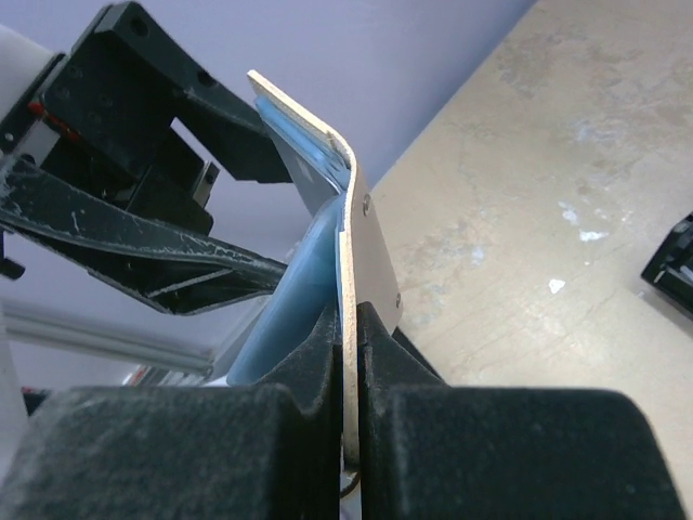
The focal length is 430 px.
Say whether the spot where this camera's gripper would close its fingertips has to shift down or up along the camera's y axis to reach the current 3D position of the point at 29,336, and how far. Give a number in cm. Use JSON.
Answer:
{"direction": "down", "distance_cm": 8.1}

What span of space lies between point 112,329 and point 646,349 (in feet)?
2.388

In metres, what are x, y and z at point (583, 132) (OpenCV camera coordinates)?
(0.299, -0.173, 0.549)

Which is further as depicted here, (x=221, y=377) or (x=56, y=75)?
(x=221, y=377)

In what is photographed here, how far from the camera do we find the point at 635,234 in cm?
47.3

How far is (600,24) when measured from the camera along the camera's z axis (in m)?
0.589

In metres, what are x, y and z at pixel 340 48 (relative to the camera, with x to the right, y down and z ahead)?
(-0.018, -0.301, 0.586)

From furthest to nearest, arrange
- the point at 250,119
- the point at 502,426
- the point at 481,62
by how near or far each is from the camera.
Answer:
the point at 481,62 → the point at 250,119 → the point at 502,426

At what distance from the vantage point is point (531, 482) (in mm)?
30

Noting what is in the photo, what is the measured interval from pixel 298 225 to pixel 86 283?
335mm

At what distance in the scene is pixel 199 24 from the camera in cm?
48.7

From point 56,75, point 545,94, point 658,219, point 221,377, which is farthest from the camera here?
point 221,377

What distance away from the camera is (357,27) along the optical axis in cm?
58.1

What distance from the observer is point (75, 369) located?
678 mm

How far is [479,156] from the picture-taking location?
2.063ft

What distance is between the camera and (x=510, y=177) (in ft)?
1.926

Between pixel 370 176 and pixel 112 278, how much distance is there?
603 millimetres

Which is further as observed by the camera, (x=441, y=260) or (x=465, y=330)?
(x=441, y=260)

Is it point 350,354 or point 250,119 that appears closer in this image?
point 350,354

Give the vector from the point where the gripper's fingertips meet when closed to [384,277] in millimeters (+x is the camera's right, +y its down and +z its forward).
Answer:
(14, -11, 29)

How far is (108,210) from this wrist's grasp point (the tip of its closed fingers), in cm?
10.0

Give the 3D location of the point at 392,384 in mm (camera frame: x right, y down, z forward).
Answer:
(7, 22, 80)

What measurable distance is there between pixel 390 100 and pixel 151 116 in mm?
536

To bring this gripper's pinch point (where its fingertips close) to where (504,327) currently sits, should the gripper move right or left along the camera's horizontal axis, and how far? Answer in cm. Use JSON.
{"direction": "right", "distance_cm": 18.6}

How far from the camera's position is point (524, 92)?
62.2cm

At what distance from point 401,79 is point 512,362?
0.449 m

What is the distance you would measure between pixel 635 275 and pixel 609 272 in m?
0.025
